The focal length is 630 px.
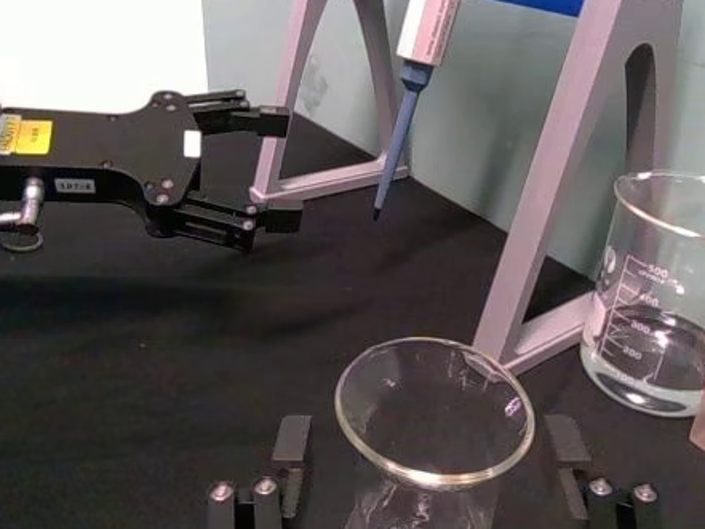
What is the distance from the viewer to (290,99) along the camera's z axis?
1.762ft

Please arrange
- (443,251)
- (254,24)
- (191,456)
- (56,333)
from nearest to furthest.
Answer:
(191,456) → (56,333) → (443,251) → (254,24)

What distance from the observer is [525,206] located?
34.0 cm

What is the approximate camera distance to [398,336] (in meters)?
0.41

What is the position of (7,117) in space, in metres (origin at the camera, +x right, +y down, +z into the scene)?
(-0.172, -0.074, 0.323)

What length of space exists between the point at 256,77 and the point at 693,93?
660 millimetres

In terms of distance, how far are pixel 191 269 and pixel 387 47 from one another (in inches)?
10.51

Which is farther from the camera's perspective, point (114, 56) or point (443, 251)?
point (114, 56)

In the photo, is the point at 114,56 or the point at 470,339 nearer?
the point at 470,339

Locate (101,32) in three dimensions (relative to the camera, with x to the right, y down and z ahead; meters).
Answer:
(-0.380, -0.353, 0.966)

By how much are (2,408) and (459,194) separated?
40.6cm

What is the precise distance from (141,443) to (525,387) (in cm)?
21.3

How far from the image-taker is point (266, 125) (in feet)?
1.23

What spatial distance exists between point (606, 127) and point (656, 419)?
0.670 ft

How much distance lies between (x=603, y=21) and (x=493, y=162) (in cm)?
25.7

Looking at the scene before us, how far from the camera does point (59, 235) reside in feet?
1.67

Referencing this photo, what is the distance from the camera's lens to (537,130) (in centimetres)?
49.7

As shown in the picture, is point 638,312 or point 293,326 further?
point 293,326

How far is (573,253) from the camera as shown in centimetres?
49.0

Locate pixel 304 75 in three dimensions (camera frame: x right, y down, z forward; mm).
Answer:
(-60, -238, 790)

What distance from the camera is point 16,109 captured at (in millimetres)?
328

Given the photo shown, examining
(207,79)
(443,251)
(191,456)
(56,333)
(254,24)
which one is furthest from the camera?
(207,79)

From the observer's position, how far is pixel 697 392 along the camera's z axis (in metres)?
0.34
